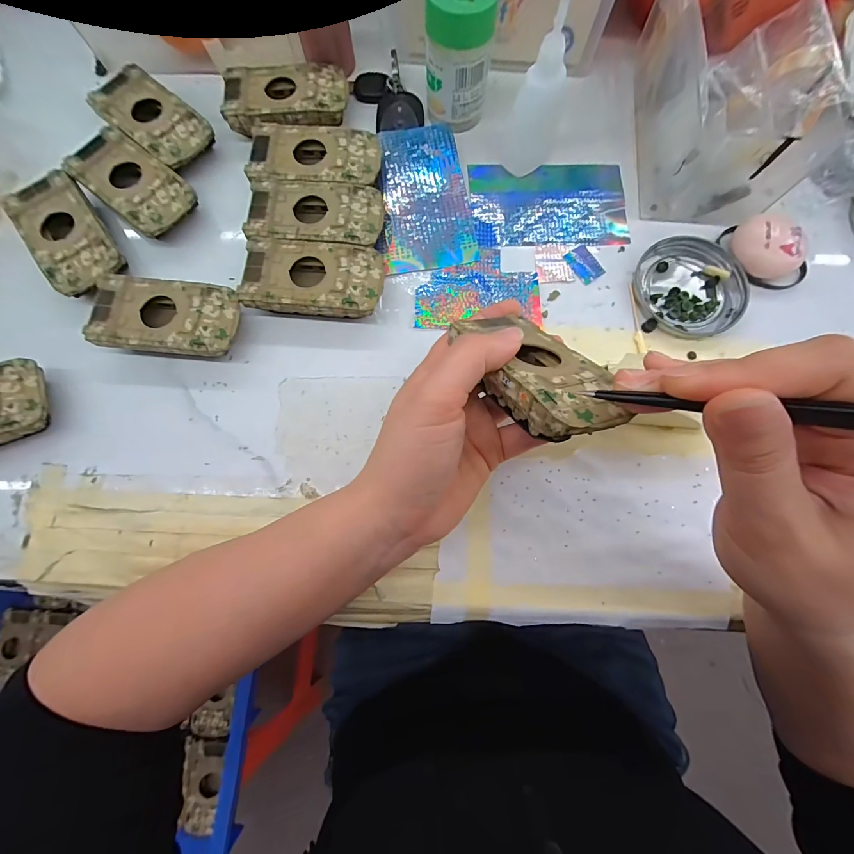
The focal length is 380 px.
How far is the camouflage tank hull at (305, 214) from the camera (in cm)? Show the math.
Edges: (248, 208), (384, 217)
True span ~ 10.2 cm
Span in the image = sqrt((384 - 248)**2 + (217 - 208)**2) = 136 px
Depth = focal length * true span / span in the image = 380 * 10.2 / 136 = 28.5 cm
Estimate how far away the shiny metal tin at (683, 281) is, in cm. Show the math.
Edges: (631, 287), (749, 287)
True span ~ 8.7 cm
Span in the image = 749 - 631 = 118 px
Depth = focal length * true span / span in the image = 380 * 8.7 / 118 = 28.0 cm
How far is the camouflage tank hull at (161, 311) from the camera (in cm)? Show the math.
Edges: (91, 311), (238, 326)
True span ~ 10.5 cm
Span in the image = sqrt((238 - 91)**2 + (326 - 311)**2) = 148 px
Depth = focal length * true span / span in the image = 380 * 10.5 / 148 = 27.0 cm
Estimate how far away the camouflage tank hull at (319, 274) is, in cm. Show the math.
Edges: (242, 274), (383, 285)
True span ~ 10.2 cm
Span in the image = sqrt((383 - 242)**2 + (285 - 274)**2) = 141 px
Depth = focal length * true span / span in the image = 380 * 10.2 / 141 = 27.5 cm
